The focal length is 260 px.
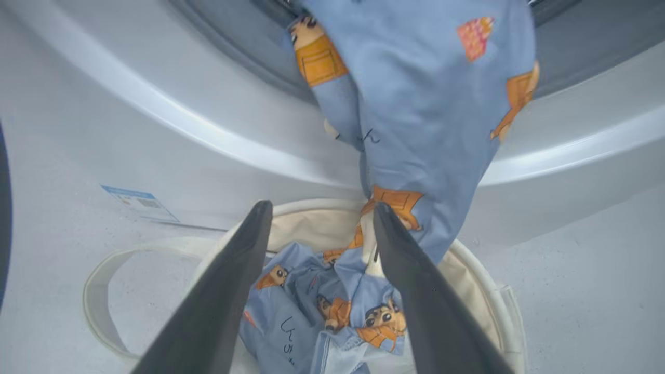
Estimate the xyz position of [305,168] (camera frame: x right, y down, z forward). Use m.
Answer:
(-0.027, -0.013, 0.260)

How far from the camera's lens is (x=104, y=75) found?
0.177 metres

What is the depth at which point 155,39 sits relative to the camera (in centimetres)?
15.8

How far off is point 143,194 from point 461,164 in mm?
370

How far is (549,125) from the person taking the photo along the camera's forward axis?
19.2cm

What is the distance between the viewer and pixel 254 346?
227 millimetres

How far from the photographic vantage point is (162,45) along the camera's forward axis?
6.33 inches

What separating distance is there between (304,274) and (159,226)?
0.343 m

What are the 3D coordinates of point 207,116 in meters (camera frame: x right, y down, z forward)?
(-0.106, -0.055, 0.216)

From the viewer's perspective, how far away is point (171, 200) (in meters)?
0.338

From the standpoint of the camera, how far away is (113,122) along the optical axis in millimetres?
210

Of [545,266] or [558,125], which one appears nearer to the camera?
[558,125]

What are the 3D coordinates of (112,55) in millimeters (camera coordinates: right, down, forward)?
(-150, -86, 168)

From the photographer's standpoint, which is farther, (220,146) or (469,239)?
(469,239)

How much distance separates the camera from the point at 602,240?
0.630m

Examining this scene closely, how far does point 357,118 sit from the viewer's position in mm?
155

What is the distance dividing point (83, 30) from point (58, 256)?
1.474 ft

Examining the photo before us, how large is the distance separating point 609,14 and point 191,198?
40.1 cm

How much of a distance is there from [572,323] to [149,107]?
31.21 inches

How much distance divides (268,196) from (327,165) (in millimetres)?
77

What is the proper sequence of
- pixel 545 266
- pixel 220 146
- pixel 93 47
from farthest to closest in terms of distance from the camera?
pixel 545 266 > pixel 220 146 > pixel 93 47

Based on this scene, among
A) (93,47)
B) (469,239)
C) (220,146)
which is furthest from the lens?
(469,239)
